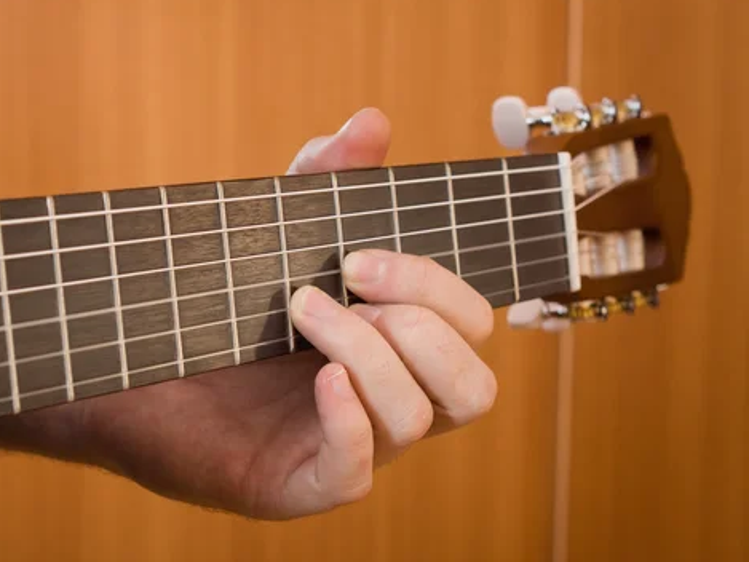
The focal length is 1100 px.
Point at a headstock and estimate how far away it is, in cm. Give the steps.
Position in the image: (610, 197)
Edges: (570, 88), (650, 305)
Apparent size = √((650 − 570)² + (305 − 88)²) = 231 px
Physical size ≈ 8.8 cm
Distance from the camera = focal length × physical size ÷ apparent size = 1100 × 8.8 ÷ 231 = 41.9 cm
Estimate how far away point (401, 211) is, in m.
0.356
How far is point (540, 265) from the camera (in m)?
0.391
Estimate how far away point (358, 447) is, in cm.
34.6
